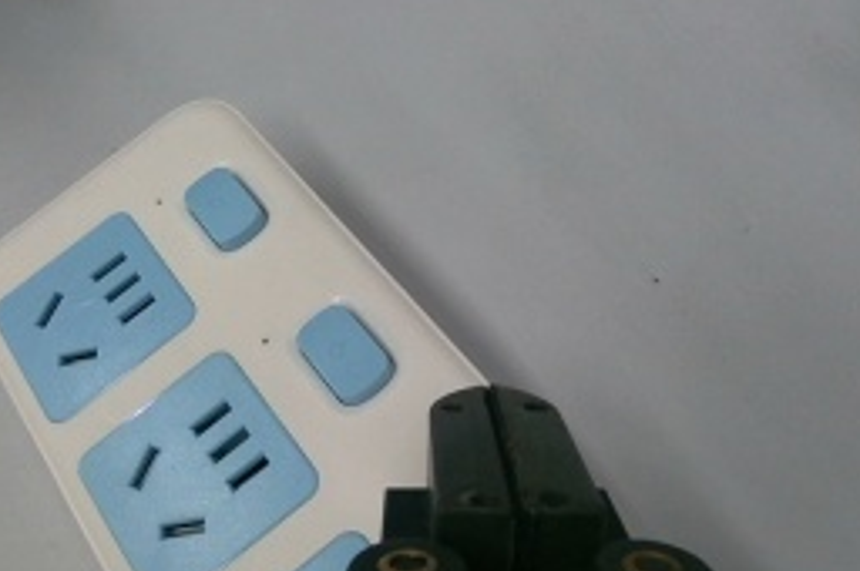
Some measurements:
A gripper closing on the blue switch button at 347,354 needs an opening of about 0.4 inches.
